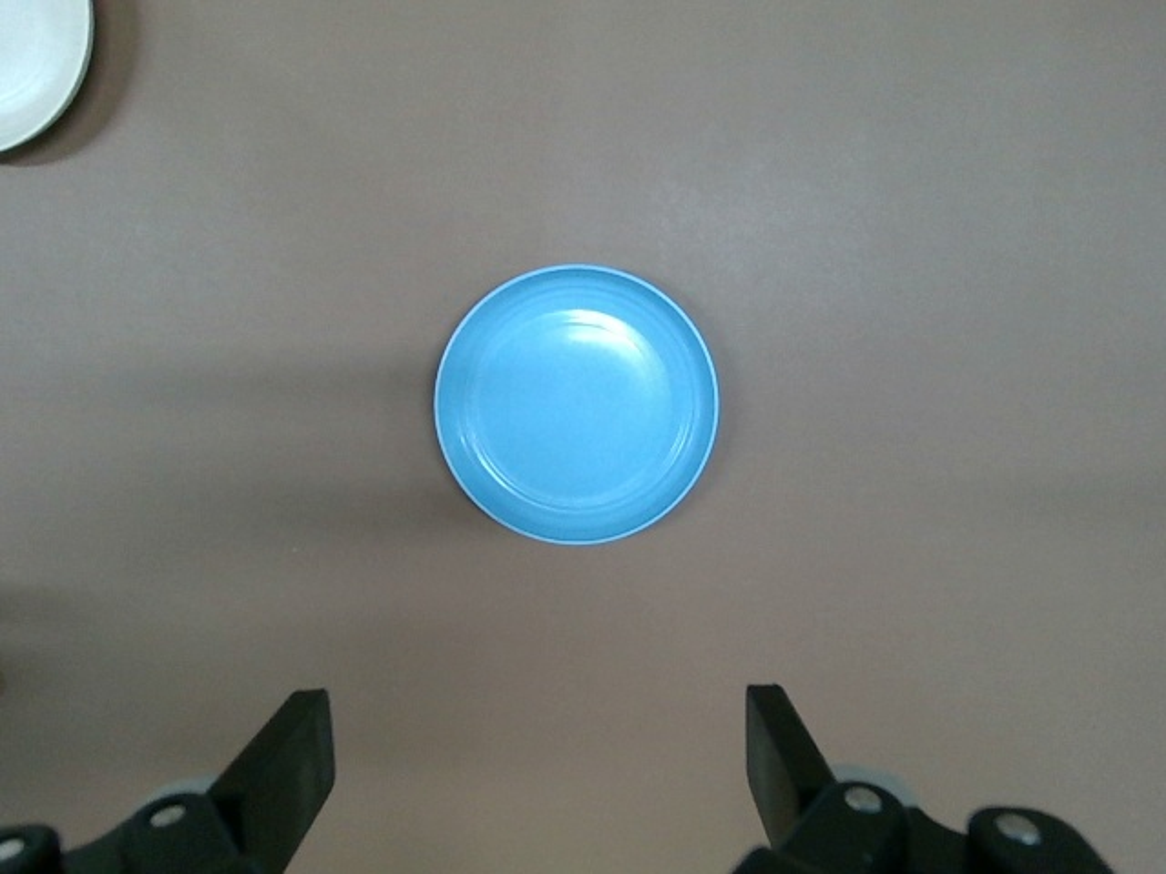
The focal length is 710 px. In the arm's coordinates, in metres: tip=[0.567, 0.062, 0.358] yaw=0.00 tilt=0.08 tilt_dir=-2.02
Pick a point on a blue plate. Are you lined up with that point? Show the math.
Blue plate: pixel (576, 396)
Where the gripper would land: (584, 430)
Offset right in the picture: about -0.005 m
Offset up in the picture: about 0.025 m
Picture right, in the arm's axes = (cos(yaw), sin(yaw)) = (cos(0.00), sin(0.00)) = (1.000, 0.000)
Picture up, in the arm's axes = (-sin(yaw), cos(yaw)) = (0.000, 1.000)
Move = offset right * picture right + offset up * picture up = -0.005 * (1.000, 0.000) + 0.025 * (0.000, 1.000) = (-0.005, 0.025) m
Goal = tip + move = (0.567, 0.062) + (-0.005, 0.025) = (0.562, 0.087) m
Length of the move = sqrt((-0.005)^2 + 0.025^2) = 0.025 m
Lined up (within 0.02 m)? 0.025 >= 0.02, so no
